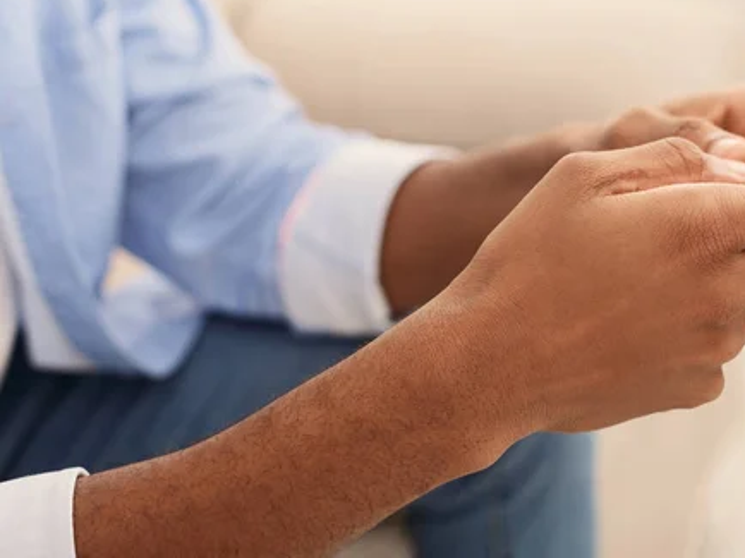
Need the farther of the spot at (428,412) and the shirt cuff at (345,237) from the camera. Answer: The shirt cuff at (345,237) is further away.
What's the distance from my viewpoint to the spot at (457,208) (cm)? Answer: The spot at (457,208) sits about 82.6 cm away.
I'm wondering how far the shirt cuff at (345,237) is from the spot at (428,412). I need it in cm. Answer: Straight line: 22.0 cm.
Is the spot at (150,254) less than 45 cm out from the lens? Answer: No
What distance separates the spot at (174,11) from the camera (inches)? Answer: Roughly 34.5 in from the viewpoint.
